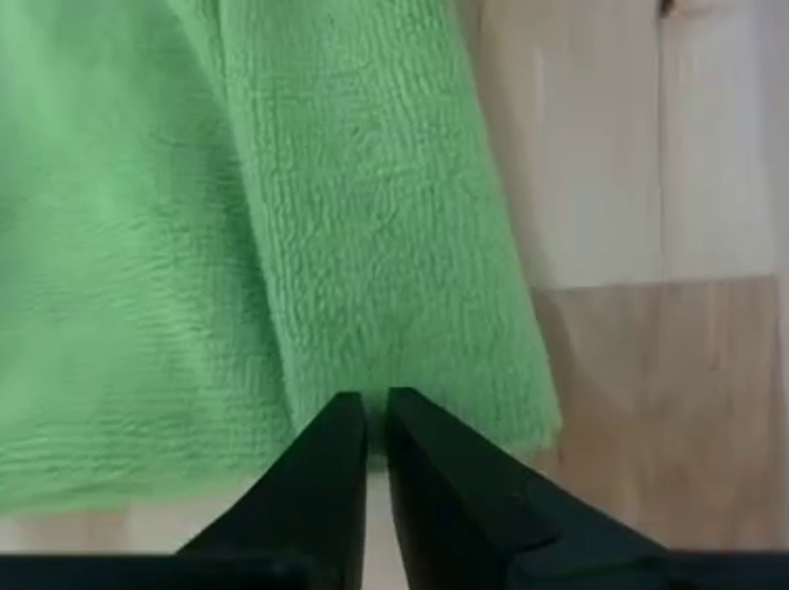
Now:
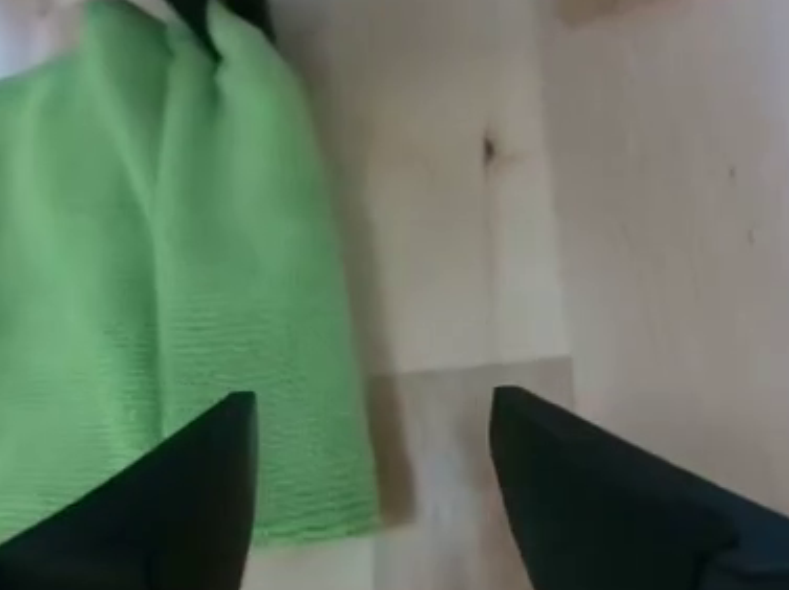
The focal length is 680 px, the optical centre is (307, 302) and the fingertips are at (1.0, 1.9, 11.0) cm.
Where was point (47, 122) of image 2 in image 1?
out of view
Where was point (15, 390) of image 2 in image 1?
[35, 296]
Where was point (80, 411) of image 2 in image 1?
[130, 317]
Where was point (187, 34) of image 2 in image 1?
out of view
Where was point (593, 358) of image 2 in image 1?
out of view
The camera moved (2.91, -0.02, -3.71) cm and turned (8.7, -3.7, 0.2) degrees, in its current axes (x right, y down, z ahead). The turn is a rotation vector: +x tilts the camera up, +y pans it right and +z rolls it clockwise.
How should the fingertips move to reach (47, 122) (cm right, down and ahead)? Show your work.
Match in image 1: out of view, so can't triangulate
Depth by eye ≈ 21.8 cm
Right of the camera = (x - centre x) × depth / focal length = (47 - 307) × 21.8 / 680 = -8.3 cm
Down from the camera = (y - centre y) × depth / focal length = (122 - 302) × 21.8 / 680 = -5.8 cm
From the fingertips = (right, down, depth) - fingertips = (-8.3, -5.8, 21.8) - (1.0, 1.9, 11.0) = (-9.3, -7.7, 10.8) cm
If I closed now, would that point be between the fingertips? no
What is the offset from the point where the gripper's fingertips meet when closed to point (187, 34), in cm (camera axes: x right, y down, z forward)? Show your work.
Match in image 1: out of view, so can't triangulate
Depth by eye ≈ 19.5 cm
Right of the camera = (x - centre x) × depth / focal length = (187 - 307) × 19.5 / 680 = -3.4 cm
Down from the camera = (y - centre y) × depth / focal length = (34 - 302) × 19.5 / 680 = -7.7 cm
From the fingertips = (right, down, depth) - fingertips = (-3.4, -7.7, 19.5) - (1.0, 1.9, 11.0) = (-4.4, -9.6, 8.5) cm
If I closed now, would that point be between the fingertips? no
